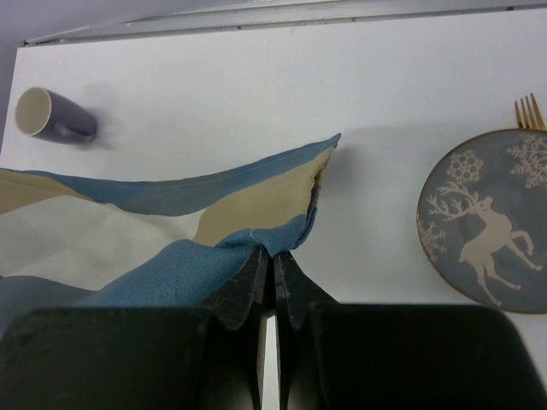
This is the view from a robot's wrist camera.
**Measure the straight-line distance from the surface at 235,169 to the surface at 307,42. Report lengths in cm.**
22.0 cm

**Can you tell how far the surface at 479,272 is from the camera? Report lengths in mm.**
395 mm

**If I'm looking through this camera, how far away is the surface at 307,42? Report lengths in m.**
0.503 m

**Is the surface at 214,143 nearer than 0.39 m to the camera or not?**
no

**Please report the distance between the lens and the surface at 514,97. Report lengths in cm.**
41.1 cm

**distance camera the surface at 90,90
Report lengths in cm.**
63.1 cm

